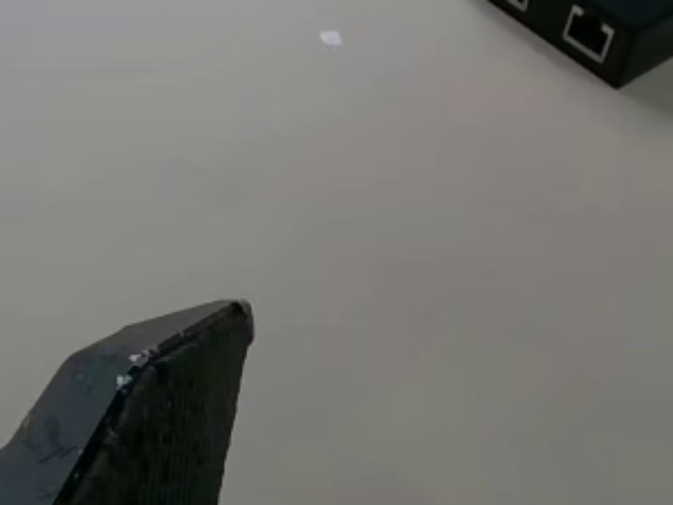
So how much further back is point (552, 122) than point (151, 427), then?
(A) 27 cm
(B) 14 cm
B
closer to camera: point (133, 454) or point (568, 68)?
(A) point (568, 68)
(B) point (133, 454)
B
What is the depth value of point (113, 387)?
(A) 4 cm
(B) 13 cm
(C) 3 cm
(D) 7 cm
D
